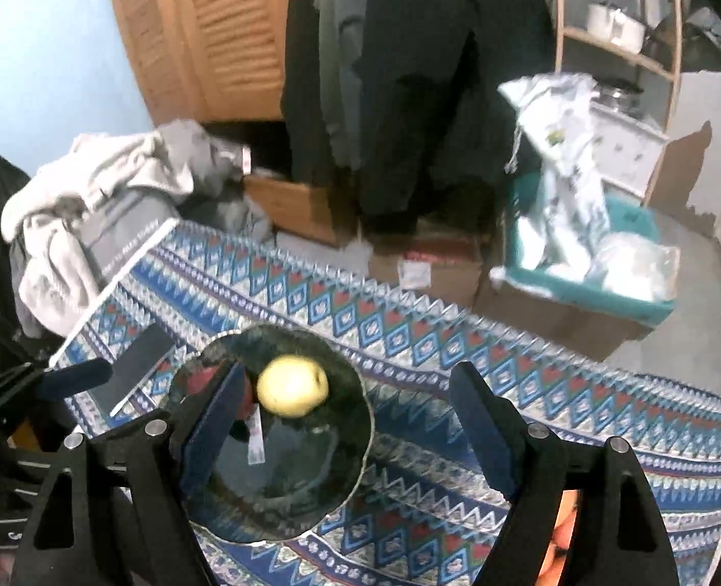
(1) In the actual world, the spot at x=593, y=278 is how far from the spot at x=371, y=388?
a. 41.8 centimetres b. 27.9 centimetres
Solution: a. 41.8 centimetres
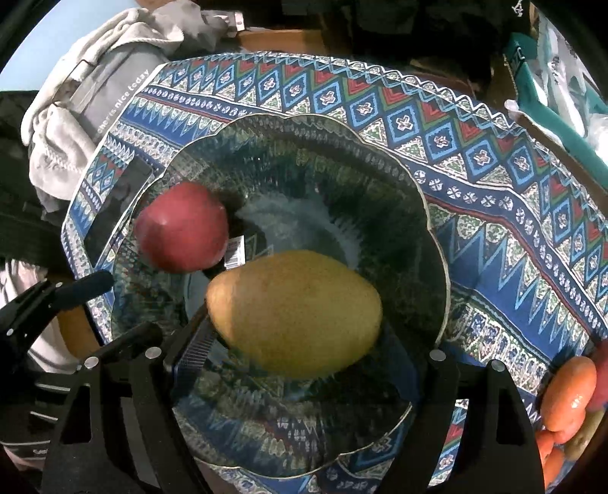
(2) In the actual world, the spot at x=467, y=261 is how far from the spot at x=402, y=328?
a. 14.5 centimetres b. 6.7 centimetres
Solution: b. 6.7 centimetres
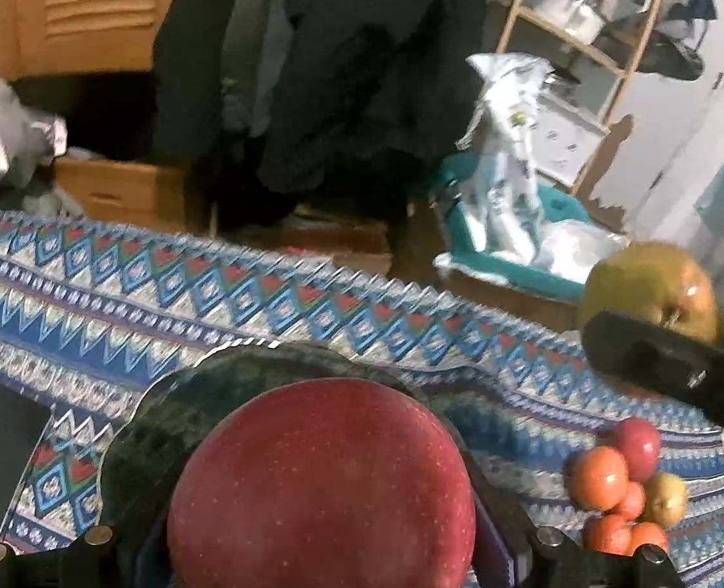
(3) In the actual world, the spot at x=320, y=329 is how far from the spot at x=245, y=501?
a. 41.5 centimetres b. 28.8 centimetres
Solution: b. 28.8 centimetres
